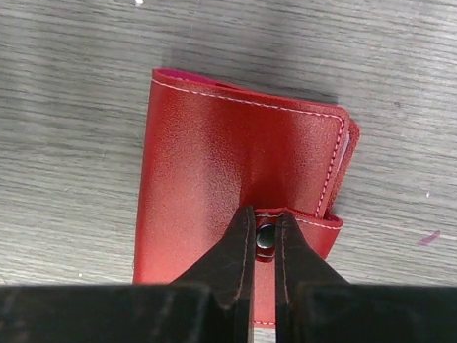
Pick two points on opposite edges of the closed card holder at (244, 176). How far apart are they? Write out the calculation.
True size ≈ 8.1 cm
Edge pixels: (140, 181), (341, 226)
Apparent size = √((341 - 140)² + (226 - 181)²) = 206 px
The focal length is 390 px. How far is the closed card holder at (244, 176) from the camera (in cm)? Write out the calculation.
Depth = focal length × true size / apparent size = 390 × 8.1 / 206 = 15.3 cm
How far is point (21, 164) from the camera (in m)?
0.17
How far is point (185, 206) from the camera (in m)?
0.15
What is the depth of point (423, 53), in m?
0.14
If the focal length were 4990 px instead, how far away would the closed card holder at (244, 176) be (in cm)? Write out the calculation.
Depth = focal length × true size / apparent size = 4990 × 8.1 / 206 = 196.2 cm
